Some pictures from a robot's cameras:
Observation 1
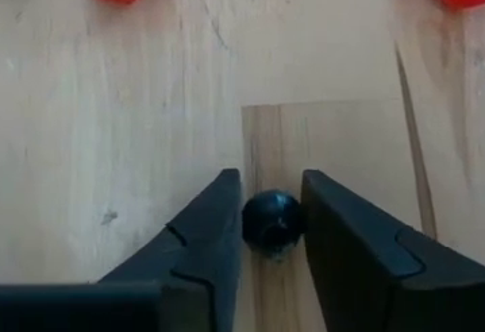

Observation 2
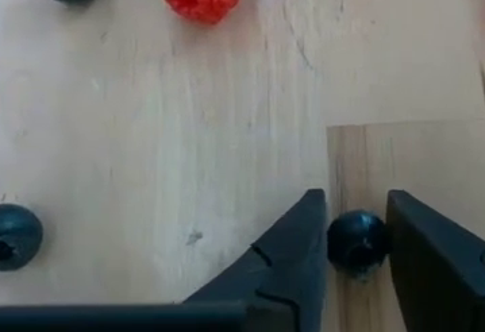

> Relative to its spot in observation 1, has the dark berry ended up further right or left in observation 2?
Right
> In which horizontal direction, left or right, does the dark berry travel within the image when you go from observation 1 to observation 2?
Right
